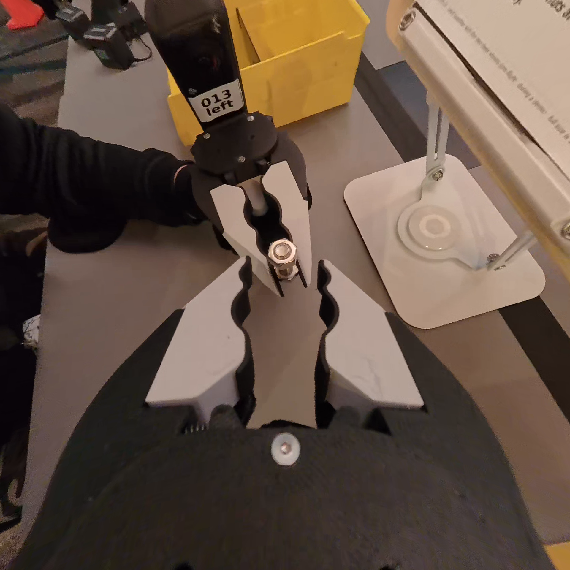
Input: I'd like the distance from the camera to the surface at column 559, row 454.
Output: 219 millimeters
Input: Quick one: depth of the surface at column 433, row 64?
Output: 161 millimeters
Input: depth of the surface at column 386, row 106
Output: 393 millimeters
